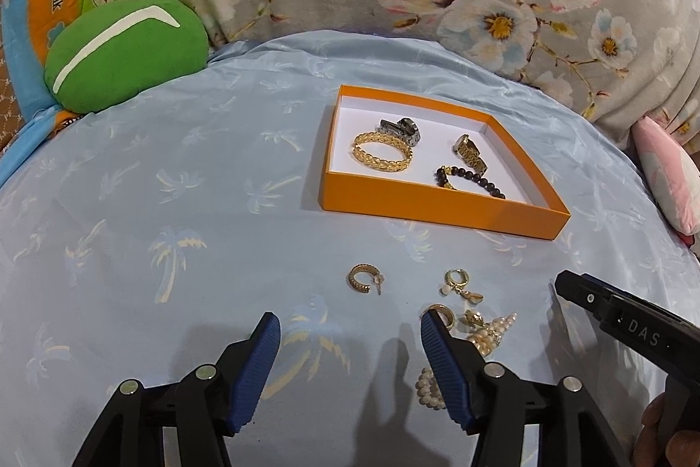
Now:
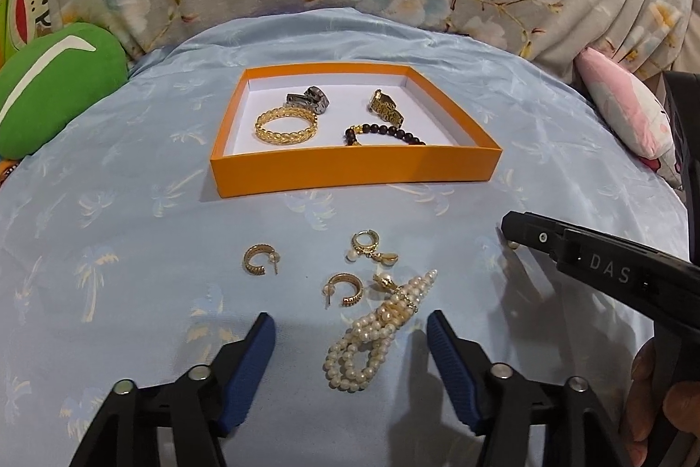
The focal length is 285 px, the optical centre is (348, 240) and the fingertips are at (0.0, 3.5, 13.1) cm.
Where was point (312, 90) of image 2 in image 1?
[406, 122]
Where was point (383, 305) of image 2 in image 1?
[472, 337]
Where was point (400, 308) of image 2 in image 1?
[488, 342]
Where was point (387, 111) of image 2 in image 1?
[473, 157]
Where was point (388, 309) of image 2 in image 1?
[479, 341]
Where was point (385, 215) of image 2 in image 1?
[472, 258]
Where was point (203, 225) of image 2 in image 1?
[305, 233]
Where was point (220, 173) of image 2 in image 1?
[328, 186]
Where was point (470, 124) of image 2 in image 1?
[544, 184]
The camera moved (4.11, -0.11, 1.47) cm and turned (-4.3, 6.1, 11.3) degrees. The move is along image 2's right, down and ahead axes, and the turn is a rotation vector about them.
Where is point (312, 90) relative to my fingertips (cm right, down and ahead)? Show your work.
Match in image 1: (406, 122)
Lens distortion: too large to triangulate
Estimated depth ≈ 25.7 cm
Right of the camera ≈ -3.6 cm
Down from the camera ≈ -15.1 cm
From the fingertips = (right, down, depth) - fingertips = (-3.6, -15.1, 25.7) - (0.0, 3.5, 13.1) = (-3.6, -18.6, 12.6) cm
If I closed now, would that point be between the fingertips? no
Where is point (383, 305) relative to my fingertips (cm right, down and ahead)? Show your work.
Match in image 1: (472, 337)
Lens distortion: too large to triangulate
Estimated depth ≈ 12.3 cm
Right of the camera = (x - centre x) · depth / focal length = (383 - 348) · 12.3 / 285 = 1.5 cm
Down from the camera = (y - centre y) · depth / focal length = (305 - 240) · 12.3 / 285 = 2.8 cm
From the fingertips = (right, down, depth) - fingertips = (1.5, 2.8, 12.3) - (0.0, 3.5, 13.1) = (1.5, -0.7, -0.8) cm
If I closed now, would that point be between the fingertips? yes
